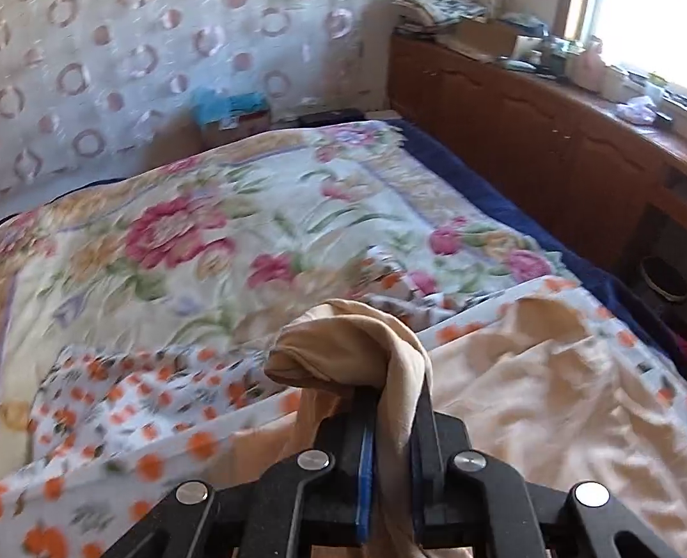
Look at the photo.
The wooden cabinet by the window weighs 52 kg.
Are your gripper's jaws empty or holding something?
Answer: They are holding a fold of peach-coloured fabric.
How far into the scene is the orange-dotted sheet at [102, 422], counting from the camera (inches)? Return JSON.
Answer: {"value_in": 17}
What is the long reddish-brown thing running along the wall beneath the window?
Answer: It is a low wooden cabinet.
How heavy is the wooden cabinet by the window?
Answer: 52 kg
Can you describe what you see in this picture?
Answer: A black gripper is holding a piece of peach-coloured fabric above a bed with floral covers, with a curtain with a circle pattern and a wooden cabinet in the background.
